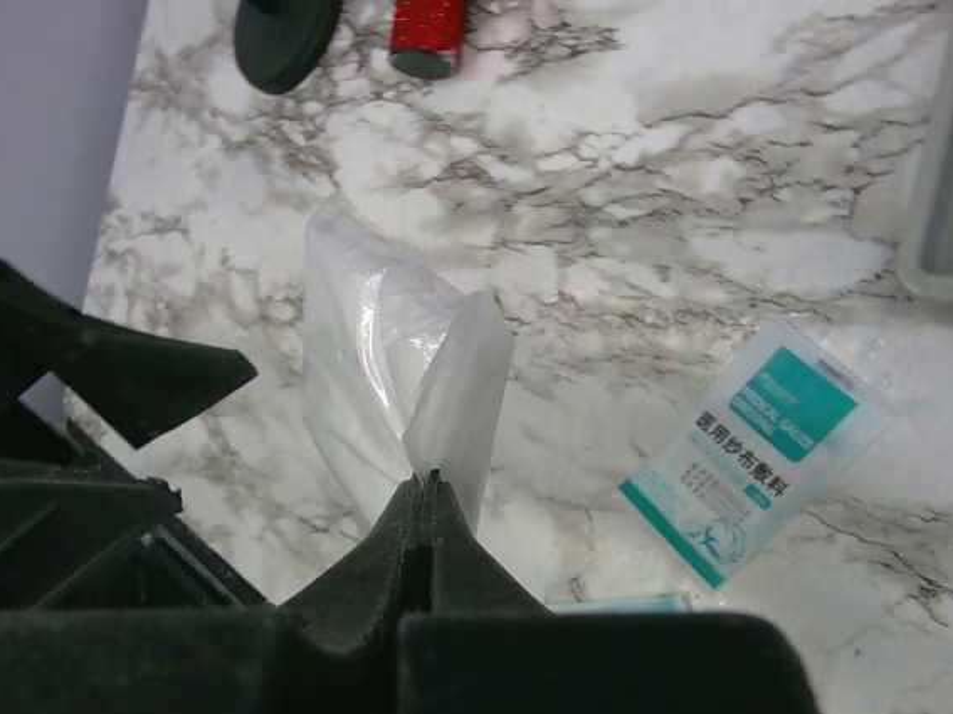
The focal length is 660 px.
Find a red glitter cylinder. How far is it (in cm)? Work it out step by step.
Pixel: (429, 26)
Endpoints: (393, 35), (461, 40)
Size in the image = sqrt((461 - 393)^2 + (40 - 35)^2) = 68 px
Actual size ≈ 3.8 cm
Distance from the camera = focal length * actual size / size in the image = 660 * 3.8 / 68 = 36.9 cm
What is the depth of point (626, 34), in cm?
31.6
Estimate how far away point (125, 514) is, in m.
0.207
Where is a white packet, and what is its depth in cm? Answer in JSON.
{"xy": [407, 353], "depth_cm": 17.5}
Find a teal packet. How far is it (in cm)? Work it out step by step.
Pixel: (784, 419)
Endpoints: (663, 539), (839, 363)
Size in the image = sqrt((839 - 663)^2 + (539 - 363)^2) = 249 px
Actual size ≈ 9.9 cm
Distance from the camera = focal length * actual size / size in the image = 660 * 9.9 / 249 = 26.2 cm
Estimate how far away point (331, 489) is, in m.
0.425
